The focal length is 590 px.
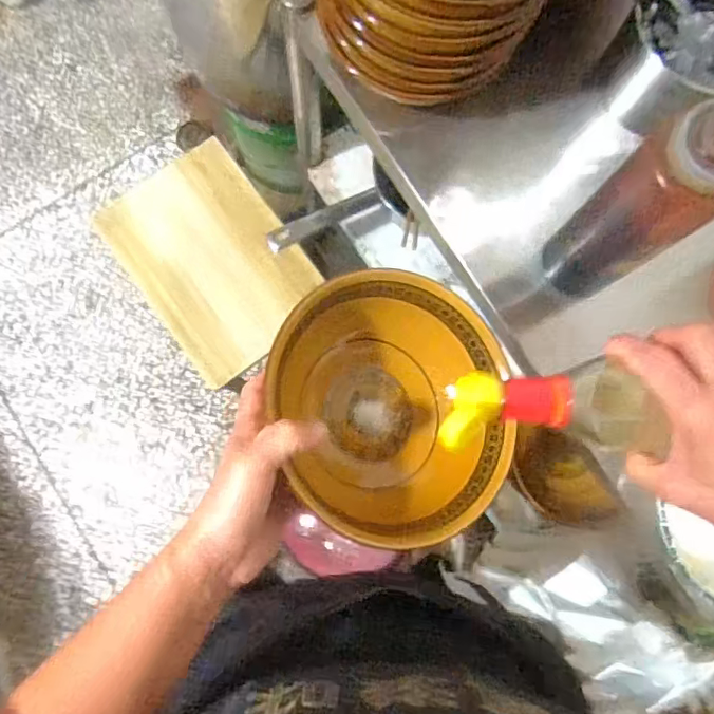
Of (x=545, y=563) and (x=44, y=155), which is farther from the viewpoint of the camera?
(x=44, y=155)

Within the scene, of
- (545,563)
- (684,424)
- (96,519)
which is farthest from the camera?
(96,519)

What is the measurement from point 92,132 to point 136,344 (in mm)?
522

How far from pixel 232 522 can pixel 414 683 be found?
130 mm

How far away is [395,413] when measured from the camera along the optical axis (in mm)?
464

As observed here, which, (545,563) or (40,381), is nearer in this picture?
(545,563)

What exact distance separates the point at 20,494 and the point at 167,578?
3.900 ft

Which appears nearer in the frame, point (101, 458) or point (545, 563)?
point (545, 563)

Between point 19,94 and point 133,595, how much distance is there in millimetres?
1481

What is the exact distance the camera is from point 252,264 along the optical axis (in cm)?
94.4

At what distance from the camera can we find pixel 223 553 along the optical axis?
0.346 metres

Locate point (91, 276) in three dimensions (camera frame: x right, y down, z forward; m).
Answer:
(-0.613, -0.187, 1.365)

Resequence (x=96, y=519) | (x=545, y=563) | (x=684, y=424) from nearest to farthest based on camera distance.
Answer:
(x=684, y=424), (x=545, y=563), (x=96, y=519)

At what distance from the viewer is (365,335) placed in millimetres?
446

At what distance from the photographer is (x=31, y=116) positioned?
140.1 cm

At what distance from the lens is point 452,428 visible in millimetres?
335

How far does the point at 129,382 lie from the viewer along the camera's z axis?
4.413 feet

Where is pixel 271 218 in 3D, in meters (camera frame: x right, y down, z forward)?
(-0.139, -0.228, 0.969)

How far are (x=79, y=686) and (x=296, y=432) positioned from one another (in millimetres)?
170

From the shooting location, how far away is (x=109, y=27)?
1.455m

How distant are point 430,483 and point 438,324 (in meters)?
0.119

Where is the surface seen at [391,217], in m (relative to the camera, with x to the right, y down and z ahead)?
(0.053, -0.218, 0.921)

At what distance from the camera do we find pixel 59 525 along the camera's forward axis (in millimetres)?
1317
